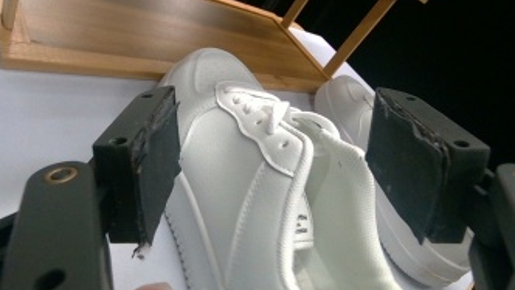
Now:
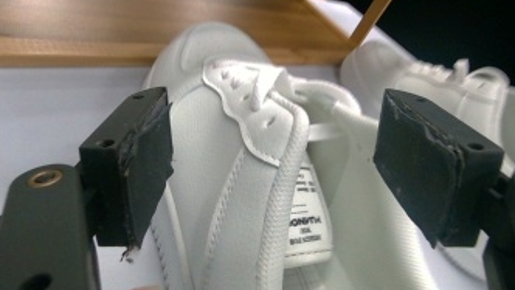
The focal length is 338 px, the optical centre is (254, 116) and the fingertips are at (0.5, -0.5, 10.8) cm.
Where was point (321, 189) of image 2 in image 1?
[306, 195]
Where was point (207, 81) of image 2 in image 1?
[221, 104]
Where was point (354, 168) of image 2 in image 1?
[332, 180]
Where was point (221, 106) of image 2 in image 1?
[238, 127]
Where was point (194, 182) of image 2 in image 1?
[217, 184]
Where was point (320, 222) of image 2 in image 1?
[306, 219]
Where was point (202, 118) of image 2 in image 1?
[220, 135]
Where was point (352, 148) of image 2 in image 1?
[333, 165]
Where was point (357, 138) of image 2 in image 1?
[338, 157]
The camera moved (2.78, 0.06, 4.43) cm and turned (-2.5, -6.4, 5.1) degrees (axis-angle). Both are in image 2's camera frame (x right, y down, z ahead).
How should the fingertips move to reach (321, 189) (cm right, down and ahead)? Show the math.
Match in image 1: (306, 195)
Lens distortion: small
With the camera's turn undone = (306, 195) rotated by (2.5, 6.4, -5.1) degrees = (351, 175)
Parallax in x = 351 − 321 = 30 px
Pixels from centre = 351 − 254 = 97 px
Depth = (focal length × move right − pixels from centre × move ahead) ÷ parallax = (338 × 2.78 − 97 × 4.43) ÷ 30 = (939.64 − 429.71) ÷ 30 = 509.93 ÷ 30 = 17.0 cm
Right of the camera = (x − centre x) × depth ÷ focal length = (321 − 254) × 17.0 ÷ 338 = 3.4 cm
Down from the camera = (y − centre y) × depth ÷ focal length = (189 − 116) × 17.0 ÷ 338 = 3.7 cm
Offset = (right, down, depth) − fingertips = (3.4, 3.7, 17.0) − (0.5, -0.5, 10.8) = (2.9, 4.2, 6.2) cm
Is that point where the fingertips would close? no
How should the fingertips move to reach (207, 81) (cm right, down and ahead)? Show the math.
Match in image 1: (221, 104)
Lens distortion: small
With the camera's turn undone = (221, 104) rotated by (2.5, 6.4, -5.1) degrees = (257, 91)
Parallax in x = 257 − 207 = 50 px
Pixels from centre = 257 − 254 = 3 px
Depth = (focal length × move right − pixels from centre × move ahead) ÷ parallax = (338 × 2.78 − 3 × 4.43) ÷ 50 = (939.64 − 13.29) ÷ 50 = 926.35 ÷ 50 = 18.5 cm
Right of the camera = (x − centre x) × depth ÷ focal length = (207 − 254) × 18.5 ÷ 338 = -2.6 cm
Down from the camera = (y − centre y) × depth ÷ focal length = (81 − 116) × 18.5 ÷ 338 = -1.9 cm
Offset = (right, down, depth) − fingertips = (-2.6, -1.9, 18.5) − (0.5, -0.5, 10.8) = (-3.1, -1.4, 7.7) cm
Is that point where the fingertips would close? no
